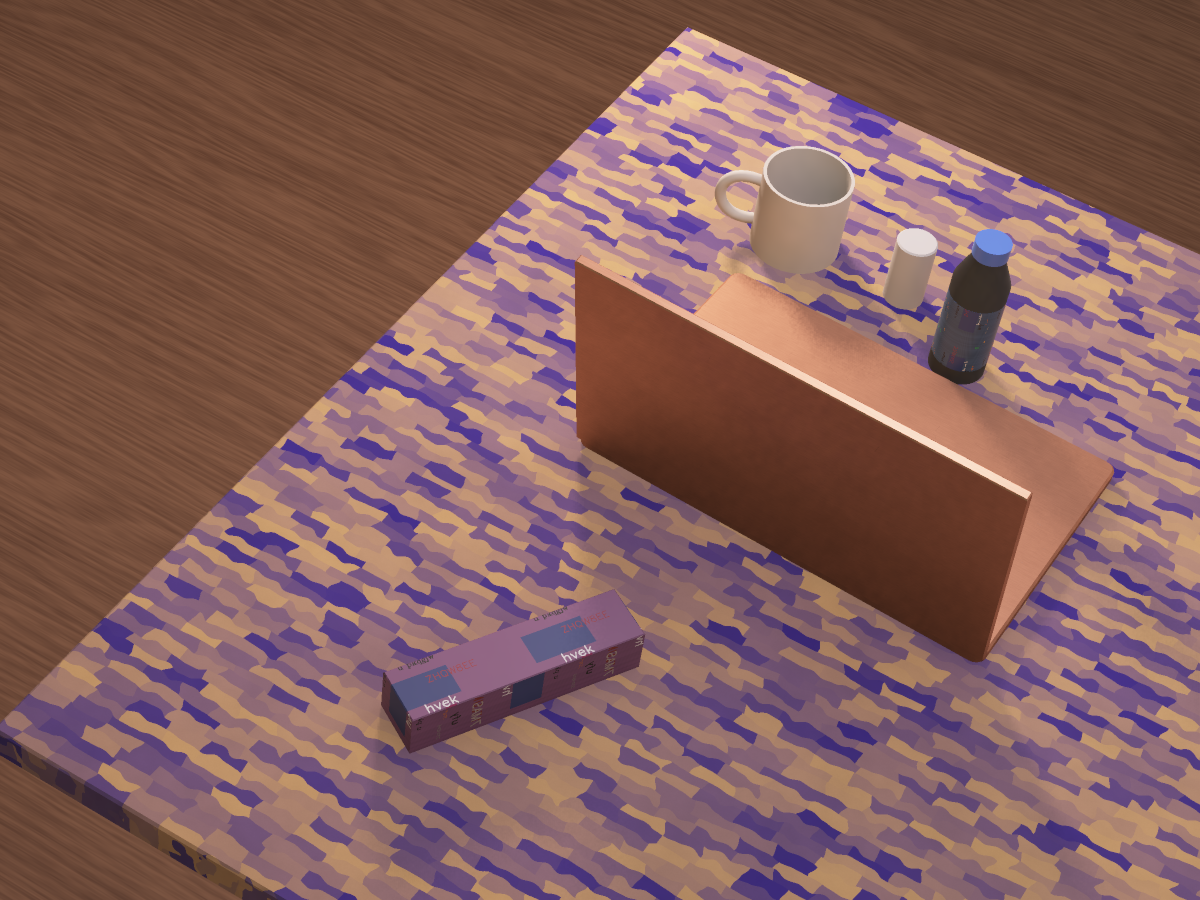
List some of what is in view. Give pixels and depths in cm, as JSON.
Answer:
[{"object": "bottle", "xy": [972, 310], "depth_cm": 188.9}, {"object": "laptop", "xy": [830, 451], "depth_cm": 165.3}]

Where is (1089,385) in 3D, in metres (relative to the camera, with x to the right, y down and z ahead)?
(0.406, -0.053, 1.966)

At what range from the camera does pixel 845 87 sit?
3.551m

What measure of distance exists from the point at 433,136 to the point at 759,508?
1.714 metres

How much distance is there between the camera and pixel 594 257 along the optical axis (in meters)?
2.006

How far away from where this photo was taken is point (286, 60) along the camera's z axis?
345.1 centimetres

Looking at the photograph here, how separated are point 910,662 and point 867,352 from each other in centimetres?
31.0

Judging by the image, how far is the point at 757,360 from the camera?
63.91 inches

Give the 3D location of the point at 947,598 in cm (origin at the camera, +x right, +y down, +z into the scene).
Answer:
(25.0, 10.7, 170.5)

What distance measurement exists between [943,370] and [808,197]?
0.214m

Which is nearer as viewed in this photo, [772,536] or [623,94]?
[772,536]

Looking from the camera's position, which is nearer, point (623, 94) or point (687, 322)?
point (687, 322)

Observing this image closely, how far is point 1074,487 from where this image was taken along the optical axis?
186.8 cm

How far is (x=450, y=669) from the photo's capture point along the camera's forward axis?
164.6 centimetres

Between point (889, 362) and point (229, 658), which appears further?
point (889, 362)

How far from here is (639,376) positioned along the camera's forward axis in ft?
5.674

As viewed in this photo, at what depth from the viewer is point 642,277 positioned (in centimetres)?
199.5

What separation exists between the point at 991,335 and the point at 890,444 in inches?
13.64
